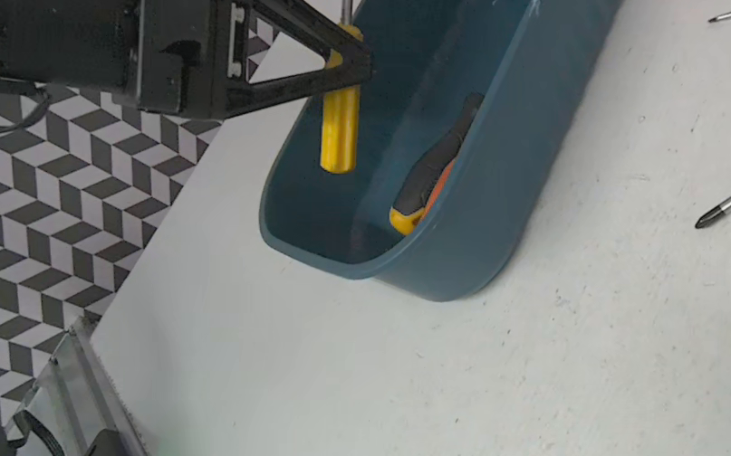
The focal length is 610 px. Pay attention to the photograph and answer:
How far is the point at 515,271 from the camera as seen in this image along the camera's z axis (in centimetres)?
28.4

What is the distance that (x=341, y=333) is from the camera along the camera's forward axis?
0.361 meters

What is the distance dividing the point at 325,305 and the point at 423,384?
0.103 metres

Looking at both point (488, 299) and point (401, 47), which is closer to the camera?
point (488, 299)

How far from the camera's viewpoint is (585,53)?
0.294 meters

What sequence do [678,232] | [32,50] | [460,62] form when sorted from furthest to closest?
[460,62], [32,50], [678,232]

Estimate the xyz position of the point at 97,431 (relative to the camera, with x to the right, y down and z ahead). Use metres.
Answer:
(-0.186, 0.138, 0.506)

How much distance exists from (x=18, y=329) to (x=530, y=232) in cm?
52.1

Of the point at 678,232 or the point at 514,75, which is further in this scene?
the point at 514,75

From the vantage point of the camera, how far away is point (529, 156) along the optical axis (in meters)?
0.281

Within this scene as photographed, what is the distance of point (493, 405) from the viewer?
0.263 meters

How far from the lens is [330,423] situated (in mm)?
336

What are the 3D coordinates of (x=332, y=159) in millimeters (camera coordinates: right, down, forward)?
(-13, -32, 321)

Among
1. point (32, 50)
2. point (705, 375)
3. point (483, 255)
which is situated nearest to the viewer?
point (705, 375)

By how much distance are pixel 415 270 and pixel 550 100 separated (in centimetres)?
10.1

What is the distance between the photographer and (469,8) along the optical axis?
405 millimetres

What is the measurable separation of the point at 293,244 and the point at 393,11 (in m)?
0.160

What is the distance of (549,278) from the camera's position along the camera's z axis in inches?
10.56

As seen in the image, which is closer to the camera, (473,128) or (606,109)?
(473,128)

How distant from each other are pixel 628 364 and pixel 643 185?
0.249 ft

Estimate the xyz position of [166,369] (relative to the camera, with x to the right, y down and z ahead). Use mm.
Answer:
(-135, 96, 488)

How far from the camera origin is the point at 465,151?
25.5 centimetres

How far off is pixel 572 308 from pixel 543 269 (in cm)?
2.6
